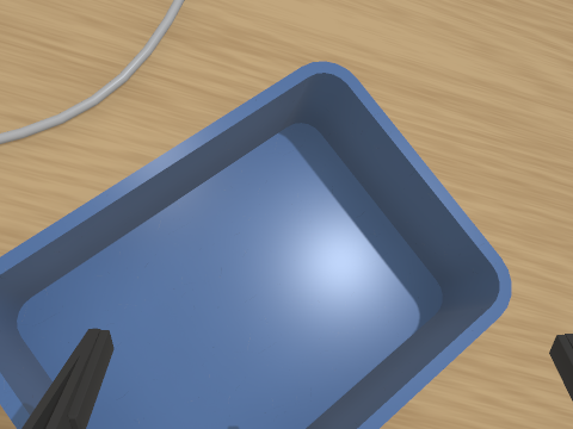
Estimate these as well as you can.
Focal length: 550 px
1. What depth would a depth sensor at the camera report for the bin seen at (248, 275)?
0.313 metres
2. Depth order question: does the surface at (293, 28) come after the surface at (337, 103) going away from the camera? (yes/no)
Yes
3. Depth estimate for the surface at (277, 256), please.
0.318 metres
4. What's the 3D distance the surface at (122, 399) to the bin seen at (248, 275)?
0.093 metres
